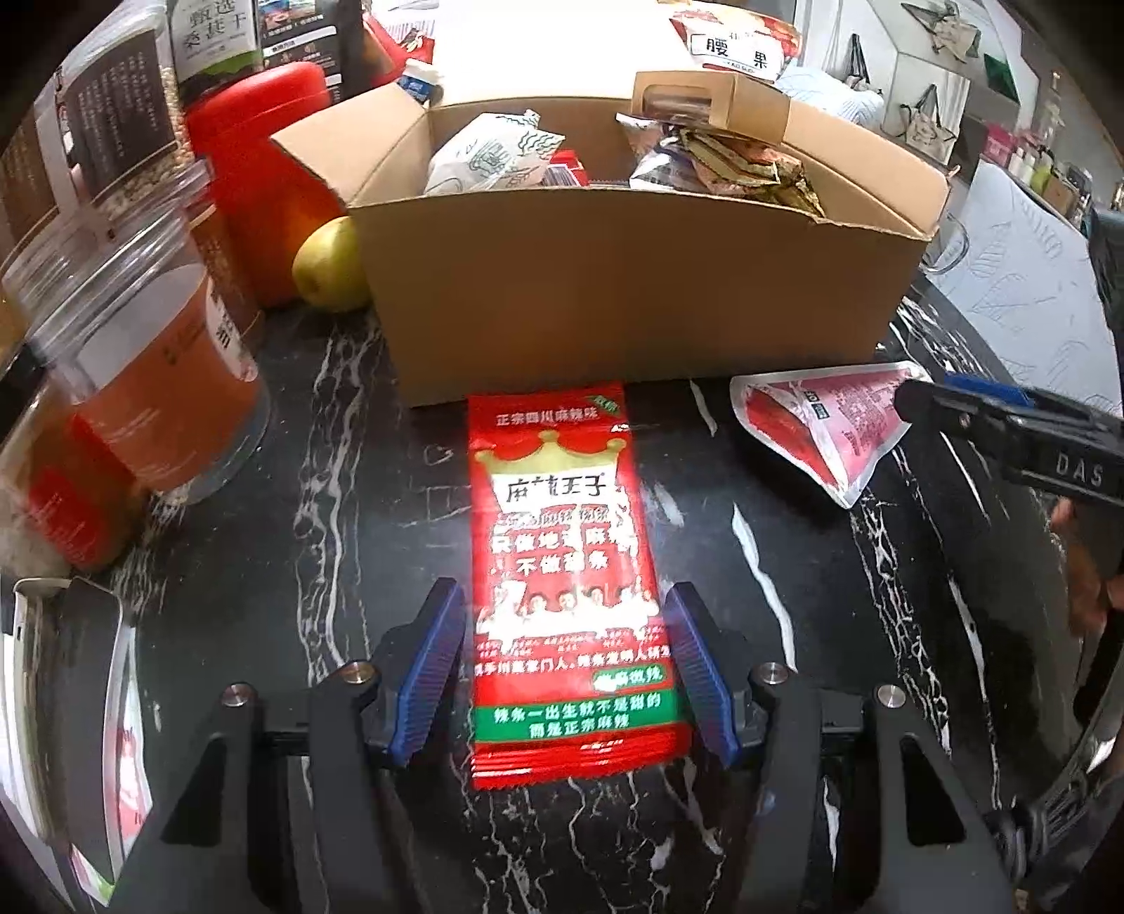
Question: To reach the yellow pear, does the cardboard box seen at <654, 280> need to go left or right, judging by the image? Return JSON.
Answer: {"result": "left"}

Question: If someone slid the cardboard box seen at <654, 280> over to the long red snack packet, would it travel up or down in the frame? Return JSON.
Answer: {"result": "down"}

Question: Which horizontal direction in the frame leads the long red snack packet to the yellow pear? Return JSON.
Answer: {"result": "left"}

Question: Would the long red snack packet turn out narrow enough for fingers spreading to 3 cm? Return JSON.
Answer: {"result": false}

